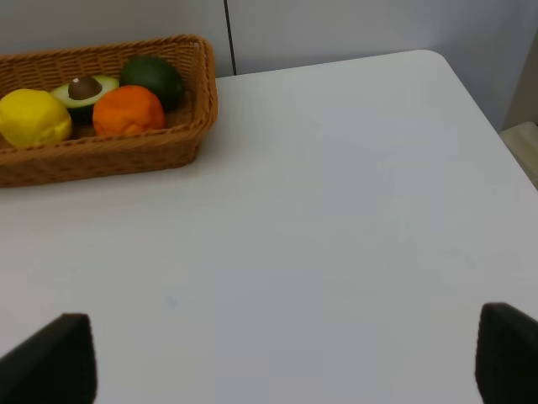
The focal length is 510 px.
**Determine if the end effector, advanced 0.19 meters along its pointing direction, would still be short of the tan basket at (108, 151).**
Yes

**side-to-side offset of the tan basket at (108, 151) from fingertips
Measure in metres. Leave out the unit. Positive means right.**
-0.144

